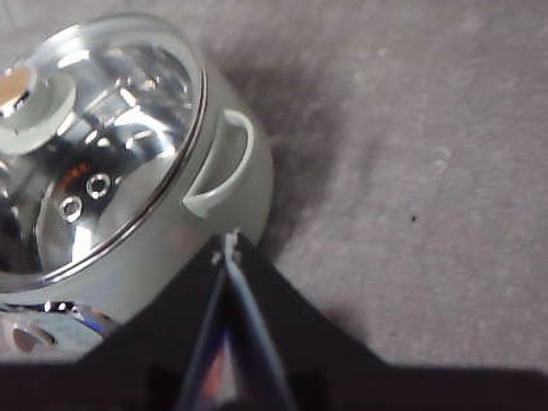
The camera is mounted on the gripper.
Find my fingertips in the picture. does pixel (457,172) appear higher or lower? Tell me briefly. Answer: In the picture, pixel (457,172) appears higher than the fingertips.
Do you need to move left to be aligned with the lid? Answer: yep
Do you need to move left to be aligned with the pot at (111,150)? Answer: yep
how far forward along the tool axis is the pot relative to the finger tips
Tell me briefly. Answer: Approx. 38.5cm.
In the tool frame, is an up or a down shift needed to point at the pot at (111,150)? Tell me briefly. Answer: The gripper should go down.
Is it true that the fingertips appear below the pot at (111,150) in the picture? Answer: Yep.
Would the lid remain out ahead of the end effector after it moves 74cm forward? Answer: nope
